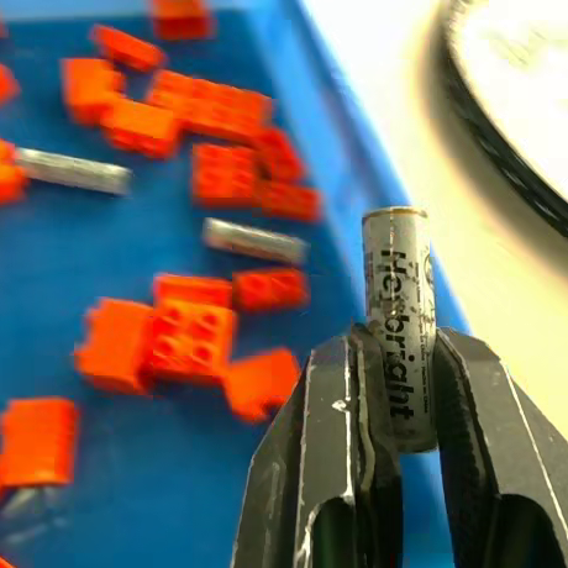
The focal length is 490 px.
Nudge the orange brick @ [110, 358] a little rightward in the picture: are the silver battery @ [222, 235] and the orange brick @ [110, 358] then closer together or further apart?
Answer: closer together
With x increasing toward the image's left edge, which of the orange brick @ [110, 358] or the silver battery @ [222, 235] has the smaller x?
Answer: the silver battery
